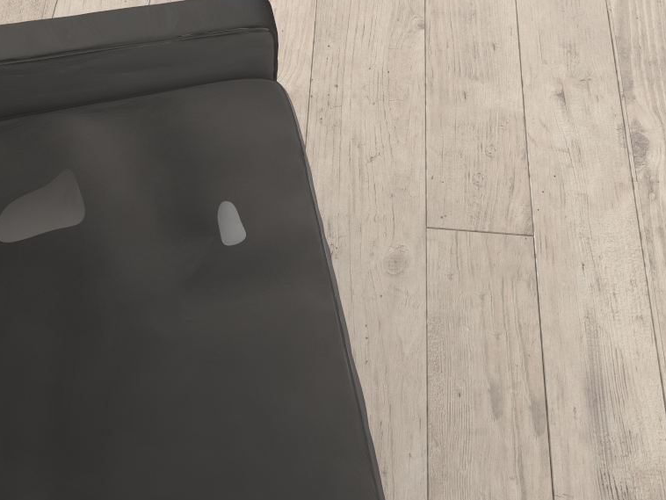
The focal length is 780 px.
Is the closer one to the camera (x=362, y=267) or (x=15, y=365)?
(x=15, y=365)

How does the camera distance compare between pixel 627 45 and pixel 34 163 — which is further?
pixel 627 45

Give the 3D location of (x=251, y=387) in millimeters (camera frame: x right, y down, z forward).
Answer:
(-95, 159, 929)

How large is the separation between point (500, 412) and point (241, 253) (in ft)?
2.31

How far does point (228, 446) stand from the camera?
2.96 ft

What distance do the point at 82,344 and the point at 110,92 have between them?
0.38m

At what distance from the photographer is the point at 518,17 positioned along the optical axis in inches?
71.1

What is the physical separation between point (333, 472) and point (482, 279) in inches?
29.1

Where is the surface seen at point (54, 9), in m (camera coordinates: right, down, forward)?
(-0.65, -0.56, 1.74)

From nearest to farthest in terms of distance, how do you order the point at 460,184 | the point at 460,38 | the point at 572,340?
the point at 572,340 → the point at 460,184 → the point at 460,38

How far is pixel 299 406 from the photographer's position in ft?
3.05

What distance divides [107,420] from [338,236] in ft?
2.47

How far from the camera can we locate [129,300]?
955 millimetres

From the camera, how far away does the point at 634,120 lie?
1.72 m

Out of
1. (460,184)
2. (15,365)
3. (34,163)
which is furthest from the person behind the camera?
(460,184)

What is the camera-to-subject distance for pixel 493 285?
156cm

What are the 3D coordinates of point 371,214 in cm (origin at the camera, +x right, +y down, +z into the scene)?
(8, -7, 160)

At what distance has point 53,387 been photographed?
36.3 inches

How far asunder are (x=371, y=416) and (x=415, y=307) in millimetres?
223

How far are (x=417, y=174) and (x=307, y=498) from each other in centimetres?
88

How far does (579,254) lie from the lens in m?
1.59

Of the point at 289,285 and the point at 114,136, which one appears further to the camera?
the point at 114,136

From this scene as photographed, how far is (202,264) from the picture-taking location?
0.98m
